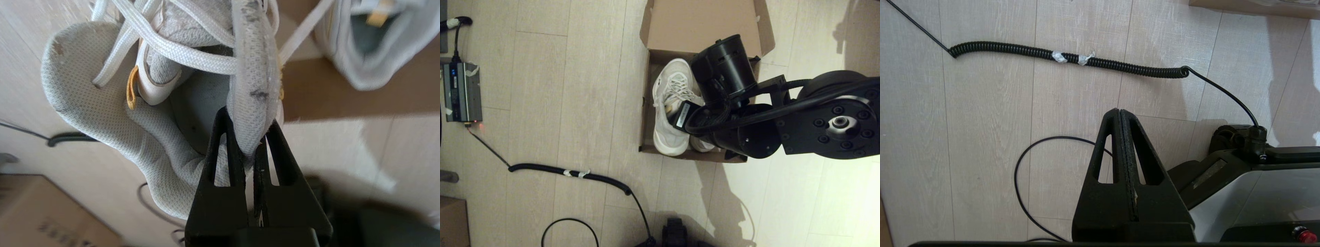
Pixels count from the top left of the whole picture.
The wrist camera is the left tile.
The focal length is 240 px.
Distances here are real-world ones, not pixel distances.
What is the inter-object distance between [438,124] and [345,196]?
0.241m

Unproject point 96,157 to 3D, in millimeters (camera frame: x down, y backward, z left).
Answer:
(99, -694, 351)

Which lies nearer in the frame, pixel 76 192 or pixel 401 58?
pixel 401 58

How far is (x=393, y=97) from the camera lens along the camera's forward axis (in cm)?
23.3

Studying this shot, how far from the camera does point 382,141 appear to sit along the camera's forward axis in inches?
16.20

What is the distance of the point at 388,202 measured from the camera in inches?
20.11

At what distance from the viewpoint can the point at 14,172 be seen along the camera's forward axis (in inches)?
34.53

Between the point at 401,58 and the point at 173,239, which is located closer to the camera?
the point at 401,58

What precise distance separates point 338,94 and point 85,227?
3.600 ft

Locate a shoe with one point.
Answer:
(138, 134)

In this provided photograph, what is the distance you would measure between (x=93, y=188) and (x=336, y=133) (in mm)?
808

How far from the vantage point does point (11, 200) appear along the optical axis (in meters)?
0.776

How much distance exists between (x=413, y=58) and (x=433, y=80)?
41 mm

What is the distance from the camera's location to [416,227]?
1.508 ft

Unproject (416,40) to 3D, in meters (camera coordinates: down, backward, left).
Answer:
(-0.067, -0.191, -0.158)

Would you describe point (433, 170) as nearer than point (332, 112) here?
No

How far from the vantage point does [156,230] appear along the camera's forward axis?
3.293 feet

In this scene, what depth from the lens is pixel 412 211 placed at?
513 mm
